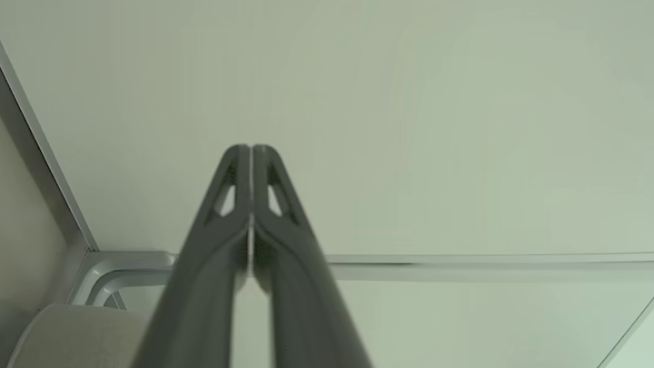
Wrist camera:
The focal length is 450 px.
What's the range from the camera to the surface at 625,17? Roughly is fine. Write numbers in words.
Fifty-six centimetres.
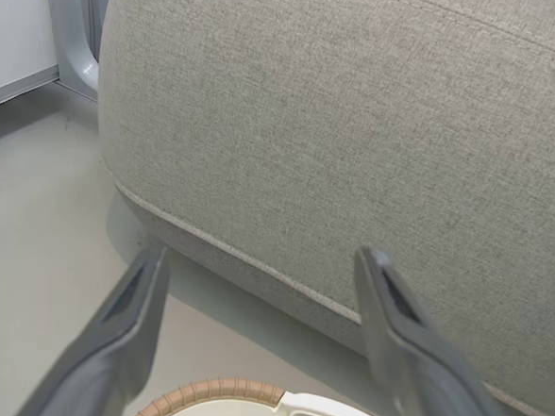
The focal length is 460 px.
What's the range from the camera to the surface at 253,137? Roughly is fine. Write numbers in words.
Thirty centimetres.
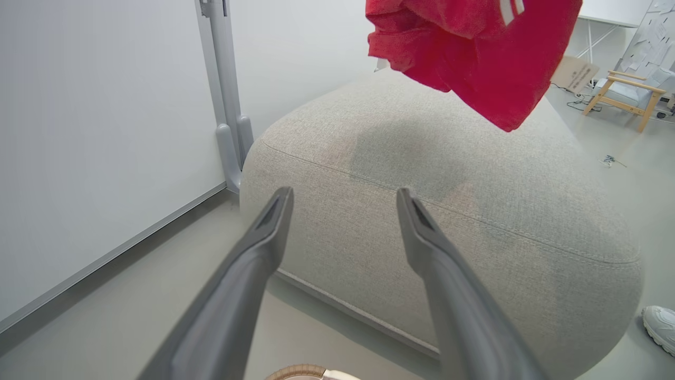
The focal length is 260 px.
What's the range from the camera to the surface at 274,33? Roughly is fine. Write numbers in words.
Sixty-seven centimetres.
